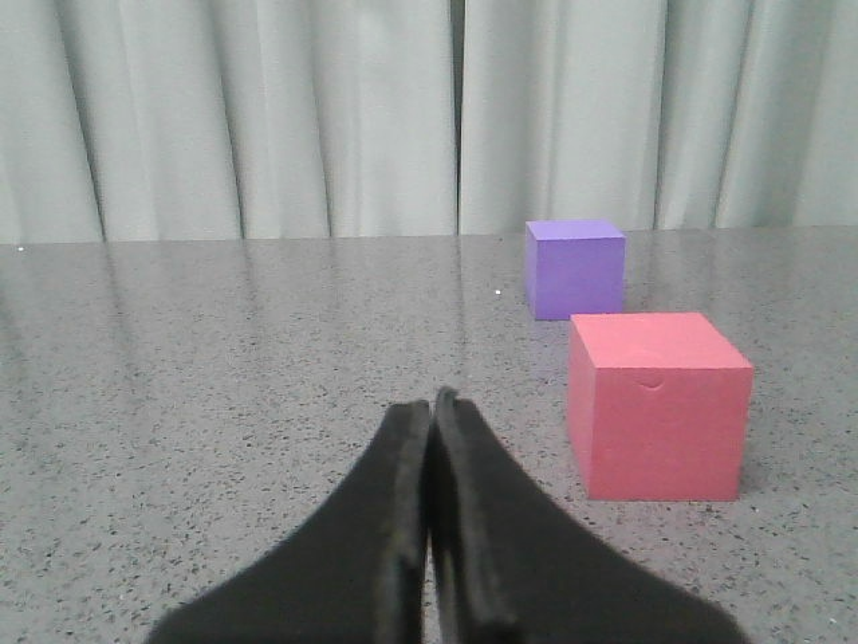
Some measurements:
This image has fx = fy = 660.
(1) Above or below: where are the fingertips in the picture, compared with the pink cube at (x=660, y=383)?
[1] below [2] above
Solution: [1] below
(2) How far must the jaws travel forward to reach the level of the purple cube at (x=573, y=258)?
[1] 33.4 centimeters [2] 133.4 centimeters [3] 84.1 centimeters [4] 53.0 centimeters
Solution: [1] 33.4 centimeters
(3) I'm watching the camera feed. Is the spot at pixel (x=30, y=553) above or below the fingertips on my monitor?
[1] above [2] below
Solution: [2] below
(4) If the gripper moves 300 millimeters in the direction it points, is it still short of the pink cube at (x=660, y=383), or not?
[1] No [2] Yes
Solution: [1] No
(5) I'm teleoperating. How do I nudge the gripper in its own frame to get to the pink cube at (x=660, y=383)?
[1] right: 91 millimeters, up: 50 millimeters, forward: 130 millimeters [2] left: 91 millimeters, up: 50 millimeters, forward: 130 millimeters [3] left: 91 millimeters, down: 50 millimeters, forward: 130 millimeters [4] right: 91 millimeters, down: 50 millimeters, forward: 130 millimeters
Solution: [4] right: 91 millimeters, down: 50 millimeters, forward: 130 millimeters
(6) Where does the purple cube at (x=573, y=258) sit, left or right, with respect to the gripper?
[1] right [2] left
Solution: [1] right
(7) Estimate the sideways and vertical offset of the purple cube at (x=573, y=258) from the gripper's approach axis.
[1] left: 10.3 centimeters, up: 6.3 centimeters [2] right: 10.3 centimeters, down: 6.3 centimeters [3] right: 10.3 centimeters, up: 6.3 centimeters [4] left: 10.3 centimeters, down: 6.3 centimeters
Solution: [2] right: 10.3 centimeters, down: 6.3 centimeters
